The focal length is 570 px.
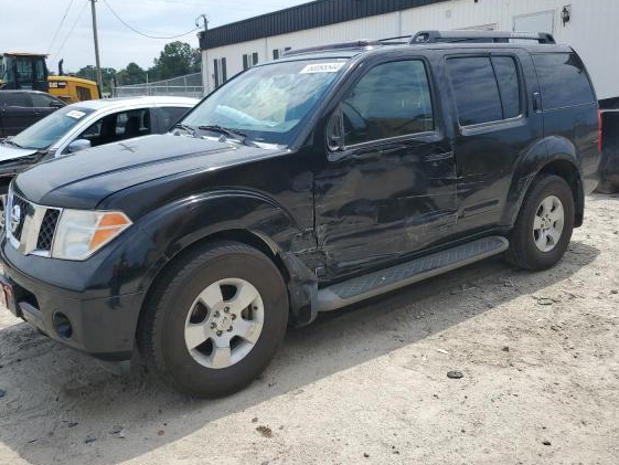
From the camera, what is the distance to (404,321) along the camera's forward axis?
14.0ft

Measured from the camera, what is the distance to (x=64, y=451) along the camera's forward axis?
2.87 metres

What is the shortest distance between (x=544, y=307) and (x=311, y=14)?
73.8 feet

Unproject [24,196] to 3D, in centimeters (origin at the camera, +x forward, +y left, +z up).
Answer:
(331, 165, 21)

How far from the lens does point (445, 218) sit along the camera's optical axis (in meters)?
4.24

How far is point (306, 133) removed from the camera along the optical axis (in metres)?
3.49

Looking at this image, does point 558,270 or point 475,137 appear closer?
point 475,137

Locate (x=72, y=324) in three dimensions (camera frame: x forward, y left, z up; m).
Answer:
(2.86, 1.18, -0.46)

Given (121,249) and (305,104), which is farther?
(305,104)

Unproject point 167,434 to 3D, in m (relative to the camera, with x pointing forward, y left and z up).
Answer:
(2.99, 0.74, -1.05)

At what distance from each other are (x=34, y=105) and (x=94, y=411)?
13793 millimetres

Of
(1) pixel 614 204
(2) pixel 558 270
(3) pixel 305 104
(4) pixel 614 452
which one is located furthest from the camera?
(1) pixel 614 204

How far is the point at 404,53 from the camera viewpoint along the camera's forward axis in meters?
4.05

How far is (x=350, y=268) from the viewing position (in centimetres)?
377

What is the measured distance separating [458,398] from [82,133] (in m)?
4.95

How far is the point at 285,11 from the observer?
26396 millimetres

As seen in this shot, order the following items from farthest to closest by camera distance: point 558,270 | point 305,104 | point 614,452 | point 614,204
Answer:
point 614,204 > point 558,270 > point 305,104 > point 614,452

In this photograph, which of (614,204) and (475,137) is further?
(614,204)

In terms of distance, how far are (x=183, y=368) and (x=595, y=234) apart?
5206 mm

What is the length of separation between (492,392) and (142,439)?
194cm

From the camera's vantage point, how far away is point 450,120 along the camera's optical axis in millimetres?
4212

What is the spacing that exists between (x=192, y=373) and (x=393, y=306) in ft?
6.35

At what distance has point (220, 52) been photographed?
3373 centimetres
